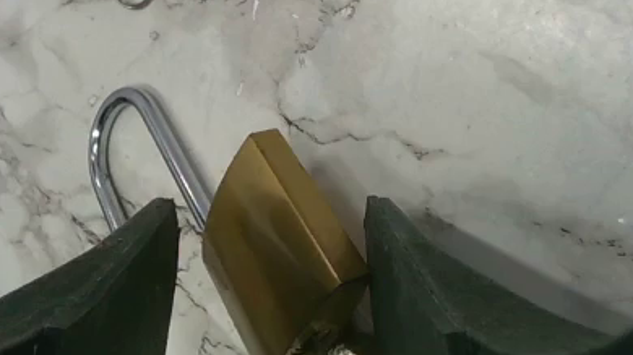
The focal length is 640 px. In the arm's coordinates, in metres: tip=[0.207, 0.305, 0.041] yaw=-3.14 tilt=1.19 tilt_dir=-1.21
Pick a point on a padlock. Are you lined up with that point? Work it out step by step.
Padlock: pixel (286, 266)
Going straight down, the gripper lands at: (287, 216)
Offset right in the image ≈ 0.000 m
Offset up in the image ≈ -0.012 m
Image right, in the arm's axes = (cos(yaw), sin(yaw)) = (cos(-3.14), sin(-3.14)) = (-1.000, -0.002)
Image up, in the arm's axes = (-sin(yaw), cos(yaw)) = (0.002, -1.000)
Move = offset right × image right + offset up × image up = 0.000 × (-1.000, -0.002) + (-0.012) × (0.002, -1.000) = (0.000, 0.012) m
Target = tip + move = (0.207, 0.305) + (0.000, 0.012) = (0.207, 0.317) m
Length of the move = √(0.000² + 0.012²) = 0.012 m
Lined up (within 0.02 m)? 0.012 < 0.02, so yes
